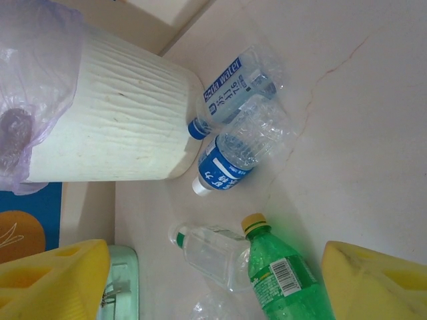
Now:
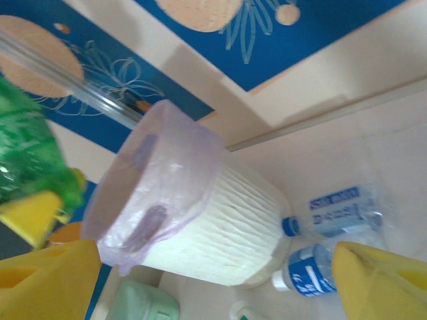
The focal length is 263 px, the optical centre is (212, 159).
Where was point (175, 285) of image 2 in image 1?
[127, 234]
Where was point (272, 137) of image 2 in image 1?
[167, 49]
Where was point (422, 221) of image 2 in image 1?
[307, 70]
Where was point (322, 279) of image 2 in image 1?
[230, 166]
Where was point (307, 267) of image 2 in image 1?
[214, 161]
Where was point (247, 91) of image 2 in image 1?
out of view
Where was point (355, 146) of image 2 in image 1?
[238, 21]
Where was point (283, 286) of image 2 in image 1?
[203, 189]
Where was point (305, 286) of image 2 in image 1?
[219, 179]
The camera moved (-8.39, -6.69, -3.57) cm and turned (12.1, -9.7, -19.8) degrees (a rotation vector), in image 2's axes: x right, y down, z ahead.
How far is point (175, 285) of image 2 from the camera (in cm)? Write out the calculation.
Same point in image 1: (127, 234)
Lens distortion: small
With the camera's turn undone = (127, 234) rotated by (-12.1, 9.7, 19.8) degrees = (139, 265)
Shift in x = 139 - 175 = -36 px
Pixels from centre = 139 - 212 = -73 px
Depth = (focal length * move right - pixels from centre * move ahead) / shift = (263 * (-8.39) - (-73) * (-3.57)) / (-36) = (-2206.57 - 260.61) / (-36) = -2467.18 / (-36) = 68.5 cm
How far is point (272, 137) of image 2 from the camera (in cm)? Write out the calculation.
Same point in image 1: (167, 49)
Lens distortion: small
With the camera's turn undone = (167, 49) rotated by (-12.1, 9.7, 19.8) degrees = (241, 109)
Shift in x = 241 - 272 = -31 px
Pixels from centre = 241 - 212 = 29 px
Depth = (focal length * move right - pixels from centre * move ahead) / shift = (263 * (-8.39) - 29 * (-3.57)) / (-31) = (-2206.57 - (-103.53)) / (-31) = -2103.04 / (-31) = 67.8 cm
